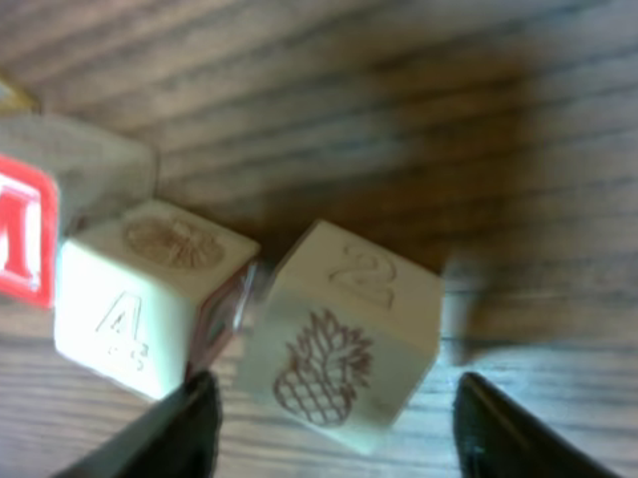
Camera distance of the surface at [253, 206]?
Options: 4.0 inches | 1.5 inches | 2.4 inches
4.0 inches
As seen in the photo, which lies farther from the camera: the surface at [320, 198] or the surface at [544, 67]?
Options: the surface at [544, 67] | the surface at [320, 198]
the surface at [320, 198]
Tell me how far into the scene the surface at [44, 122] sits, measured from the camera.
Options: 0.9 inches | 3.9 inches | 0.4 inches | 1.9 inches
3.9 inches
How far do you reckon the surface at [320, 198] is from the surface at [544, 67]?
Options: 2.0 inches | 3.6 inches | 12.1 inches | 6.6 inches
2.0 inches
depth from camera for the surface at [573, 156]
Options: 1.5 inches | 3.1 inches
3.1 inches
For the log: distance between the surface at [573, 156] and the surface at [253, 206]?
Options: 1.4 inches | 0.7 inches | 0.4 inches | 2.7 inches
2.7 inches
